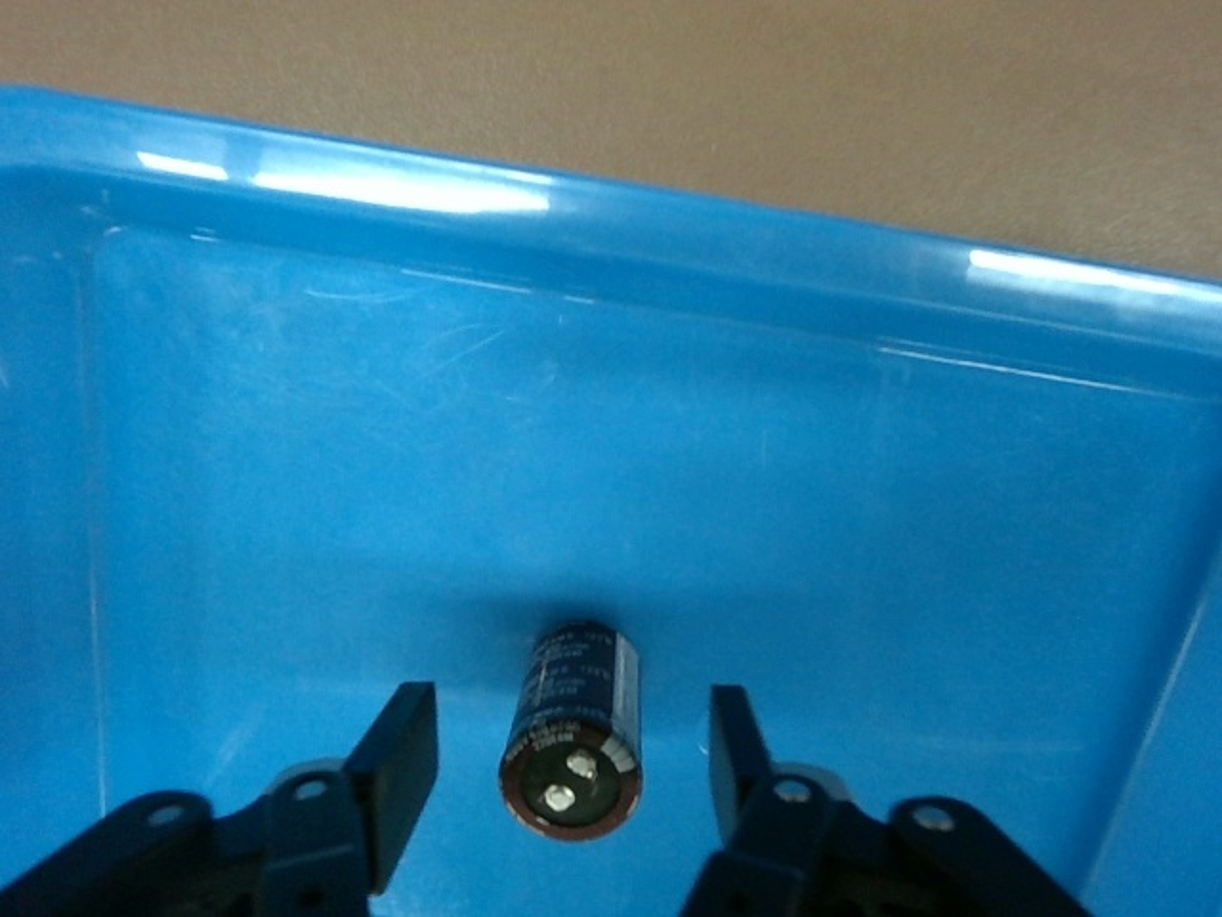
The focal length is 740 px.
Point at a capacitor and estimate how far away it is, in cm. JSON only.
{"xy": [573, 728], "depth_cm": 14.9}
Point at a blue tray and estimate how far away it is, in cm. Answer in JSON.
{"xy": [764, 495], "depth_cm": 18.4}
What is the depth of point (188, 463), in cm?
18.3
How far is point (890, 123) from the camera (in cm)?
16.3
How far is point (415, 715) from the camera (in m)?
0.144
